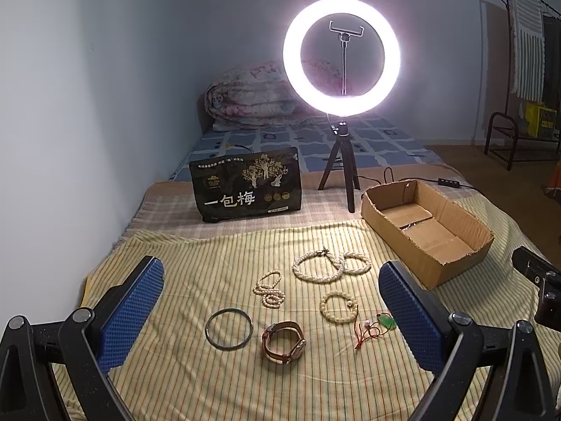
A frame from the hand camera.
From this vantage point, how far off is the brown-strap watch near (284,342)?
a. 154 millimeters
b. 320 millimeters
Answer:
b
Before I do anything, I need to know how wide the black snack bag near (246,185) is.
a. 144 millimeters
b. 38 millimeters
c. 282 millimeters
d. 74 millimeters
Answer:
a
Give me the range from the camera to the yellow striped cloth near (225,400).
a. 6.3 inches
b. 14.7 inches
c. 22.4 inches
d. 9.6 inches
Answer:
d
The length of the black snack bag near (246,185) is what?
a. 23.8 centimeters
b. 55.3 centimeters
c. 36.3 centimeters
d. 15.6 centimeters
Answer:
a
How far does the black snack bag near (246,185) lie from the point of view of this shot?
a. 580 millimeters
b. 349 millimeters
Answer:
a
